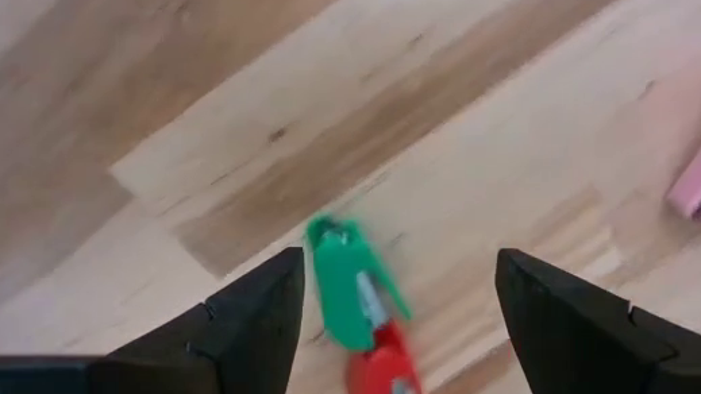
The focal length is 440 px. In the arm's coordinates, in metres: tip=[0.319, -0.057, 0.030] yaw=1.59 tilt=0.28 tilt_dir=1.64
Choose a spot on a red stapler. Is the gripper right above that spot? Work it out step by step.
Red stapler: pixel (384, 385)
Where the gripper would land: (368, 231)
Offset right in the picture ≈ 0.001 m
Offset up in the picture ≈ -0.049 m
Picture right, in the arm's axes = (cos(yaw), sin(yaw)) = (cos(1.59), sin(1.59)) = (-0.019, 1.000)
Picture up, in the arm's axes = (-sin(yaw), cos(yaw)) = (-1.000, -0.019)
Move = offset right · picture right + offset up · picture up = 0.001 · (-0.019, 1.000) + (-0.049) · (-1.000, -0.019) = (0.049, 0.002) m
Target = tip + move = (0.319, -0.057) + (0.049, 0.002) = (0.368, -0.055) m
Length of the move = √(0.049² + 0.002²) = 0.049 m
Lined up (within 0.02 m)? 0.049 ≥ 0.02, so no
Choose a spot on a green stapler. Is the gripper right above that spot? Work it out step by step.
Green stapler: pixel (346, 285)
Where the gripper would land: (368, 231)
Offset right in the picture ≈ -0.011 m
Offset up in the picture ≈ -0.010 m
Picture right, in the arm's axes = (cos(yaw), sin(yaw)) = (cos(1.59), sin(1.59)) = (-0.019, 1.000)
Picture up, in the arm's axes = (-sin(yaw), cos(yaw)) = (-1.000, -0.019)
Move = offset right · picture right + offset up · picture up = -0.011 · (-0.019, 1.000) + (-0.010) · (-1.000, -0.019) = (0.010, -0.011) m
Target = tip + move = (0.319, -0.057) + (0.010, -0.011) = (0.329, -0.068) m
Length of the move = √(0.010² + (-0.011)²) = 0.015 m
Lined up (within 0.02 m)? 0.015 < 0.02, so yes
